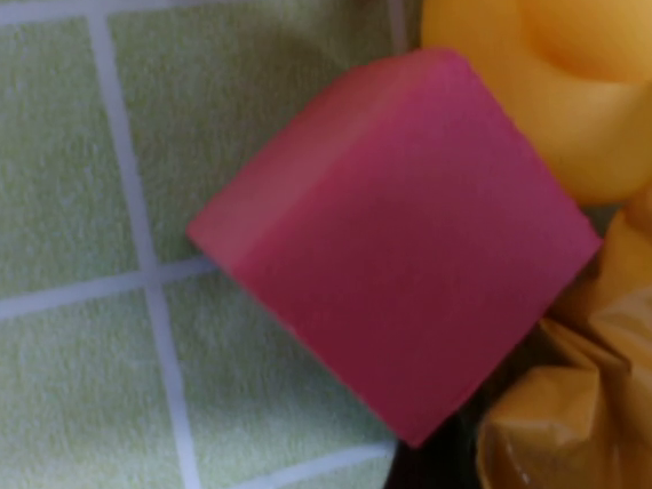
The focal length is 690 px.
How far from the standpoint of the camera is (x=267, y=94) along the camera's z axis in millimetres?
114

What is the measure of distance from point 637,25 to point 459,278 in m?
0.04

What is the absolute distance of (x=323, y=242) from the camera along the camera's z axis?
3.16 inches

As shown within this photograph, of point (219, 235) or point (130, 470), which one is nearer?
point (219, 235)

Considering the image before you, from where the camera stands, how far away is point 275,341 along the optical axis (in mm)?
119

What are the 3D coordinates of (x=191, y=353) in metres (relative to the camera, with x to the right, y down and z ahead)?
(-0.022, 0.018, 0.114)

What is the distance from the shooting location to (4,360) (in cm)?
10.4

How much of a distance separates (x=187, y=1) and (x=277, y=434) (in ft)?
0.24

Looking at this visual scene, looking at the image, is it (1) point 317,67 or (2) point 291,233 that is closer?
(2) point 291,233

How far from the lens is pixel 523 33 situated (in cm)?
9.9

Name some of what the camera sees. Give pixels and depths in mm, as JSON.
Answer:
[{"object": "crumpled orange packet", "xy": [594, 423], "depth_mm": 89}, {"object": "pink block", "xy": [405, 240], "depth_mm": 84}, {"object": "duck", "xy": [565, 67], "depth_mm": 98}]

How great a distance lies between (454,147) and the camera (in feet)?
0.28

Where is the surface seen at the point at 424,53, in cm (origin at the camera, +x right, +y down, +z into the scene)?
(1.2, -2.4, 8.7)

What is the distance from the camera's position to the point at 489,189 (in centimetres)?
8.6

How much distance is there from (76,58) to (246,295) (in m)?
0.05

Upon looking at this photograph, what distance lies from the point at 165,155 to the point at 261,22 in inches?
1.06

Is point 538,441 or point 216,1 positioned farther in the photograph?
point 216,1

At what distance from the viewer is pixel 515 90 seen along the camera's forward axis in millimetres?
101
